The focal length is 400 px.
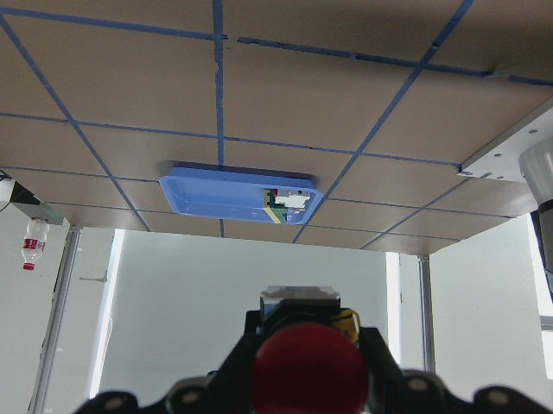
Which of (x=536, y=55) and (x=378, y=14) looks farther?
(x=536, y=55)

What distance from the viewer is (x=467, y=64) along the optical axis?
0.466 meters

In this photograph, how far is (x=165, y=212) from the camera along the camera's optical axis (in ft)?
3.635

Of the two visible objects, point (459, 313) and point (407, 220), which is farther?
point (459, 313)

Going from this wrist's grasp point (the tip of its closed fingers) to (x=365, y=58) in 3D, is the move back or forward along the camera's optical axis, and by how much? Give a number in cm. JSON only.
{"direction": "forward", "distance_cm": 30.6}

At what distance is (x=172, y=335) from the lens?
2142 mm

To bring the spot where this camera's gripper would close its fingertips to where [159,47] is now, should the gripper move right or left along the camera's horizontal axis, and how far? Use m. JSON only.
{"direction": "left", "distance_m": 0.153}

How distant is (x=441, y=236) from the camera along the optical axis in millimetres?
1202

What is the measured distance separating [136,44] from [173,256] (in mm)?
1866

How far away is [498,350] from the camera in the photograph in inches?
91.95

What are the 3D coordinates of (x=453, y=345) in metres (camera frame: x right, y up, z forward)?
(1.001, -0.824, 2.326)

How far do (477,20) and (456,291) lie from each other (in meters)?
2.271

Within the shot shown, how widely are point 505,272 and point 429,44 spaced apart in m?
2.388

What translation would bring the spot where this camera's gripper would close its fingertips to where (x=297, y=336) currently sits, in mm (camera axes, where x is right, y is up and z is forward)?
(-5, 15, -24)

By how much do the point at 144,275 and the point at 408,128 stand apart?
1.904 metres

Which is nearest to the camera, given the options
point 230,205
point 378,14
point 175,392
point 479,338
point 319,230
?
point 175,392

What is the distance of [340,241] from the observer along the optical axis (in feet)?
4.316

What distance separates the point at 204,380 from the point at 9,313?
2.577 m

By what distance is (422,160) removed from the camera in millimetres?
716

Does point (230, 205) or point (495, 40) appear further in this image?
point (230, 205)

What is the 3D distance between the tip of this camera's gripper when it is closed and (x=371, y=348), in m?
0.030

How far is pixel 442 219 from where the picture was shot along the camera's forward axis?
1.034 metres

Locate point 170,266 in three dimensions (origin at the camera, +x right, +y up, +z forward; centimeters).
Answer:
(-61.2, -34.1, 220.5)

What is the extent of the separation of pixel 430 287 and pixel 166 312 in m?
1.400

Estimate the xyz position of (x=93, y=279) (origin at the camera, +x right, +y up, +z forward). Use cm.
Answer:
(-102.1, -41.1, 217.0)

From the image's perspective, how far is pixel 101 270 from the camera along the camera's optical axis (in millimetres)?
2185

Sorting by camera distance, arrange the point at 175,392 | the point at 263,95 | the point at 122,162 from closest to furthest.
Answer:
1. the point at 175,392
2. the point at 263,95
3. the point at 122,162
